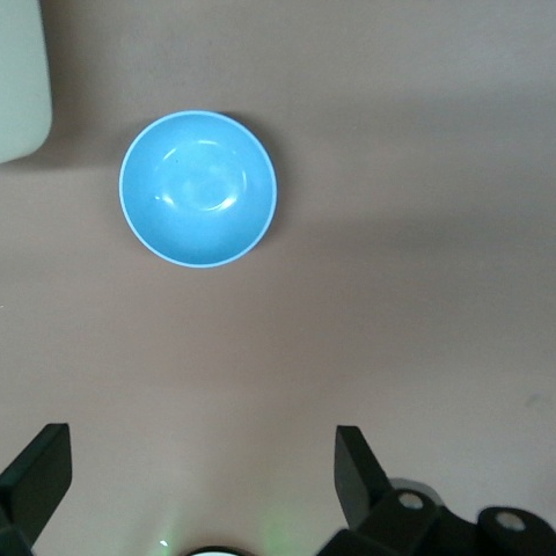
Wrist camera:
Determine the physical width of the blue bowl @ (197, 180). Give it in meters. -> Maybe 0.135 meters.
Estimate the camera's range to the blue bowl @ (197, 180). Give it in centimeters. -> 42.1 centimeters, roughly.
